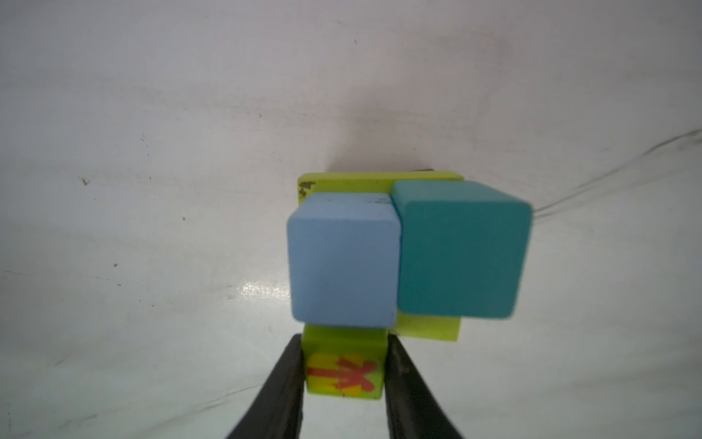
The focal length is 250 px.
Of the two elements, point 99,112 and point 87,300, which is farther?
point 87,300

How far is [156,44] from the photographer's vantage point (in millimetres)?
125

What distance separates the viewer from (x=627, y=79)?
0.366ft

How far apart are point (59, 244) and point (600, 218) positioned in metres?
0.324

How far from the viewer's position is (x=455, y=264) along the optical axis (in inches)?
2.42

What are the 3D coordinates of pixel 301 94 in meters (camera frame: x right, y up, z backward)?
(-0.021, 0.054, -0.125)

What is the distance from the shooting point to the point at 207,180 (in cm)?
14.1

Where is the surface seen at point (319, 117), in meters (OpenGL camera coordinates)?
(-0.012, 0.044, -0.127)

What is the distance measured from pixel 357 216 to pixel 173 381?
0.705ft

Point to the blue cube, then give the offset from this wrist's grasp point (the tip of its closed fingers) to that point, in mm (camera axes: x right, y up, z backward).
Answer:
[343, 262], offset (1, 37, 30)

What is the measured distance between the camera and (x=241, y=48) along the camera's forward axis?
0.122 meters

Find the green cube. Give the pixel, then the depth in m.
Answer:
(343, 376), 0.086 m

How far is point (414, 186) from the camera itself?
0.250ft

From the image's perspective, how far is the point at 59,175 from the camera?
149mm

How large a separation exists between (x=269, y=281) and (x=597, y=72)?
0.197m

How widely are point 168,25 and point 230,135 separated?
0.056 meters

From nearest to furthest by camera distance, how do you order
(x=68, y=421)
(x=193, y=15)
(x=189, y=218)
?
(x=193, y=15) → (x=189, y=218) → (x=68, y=421)

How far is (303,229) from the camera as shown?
63mm

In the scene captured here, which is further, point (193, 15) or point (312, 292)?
point (193, 15)
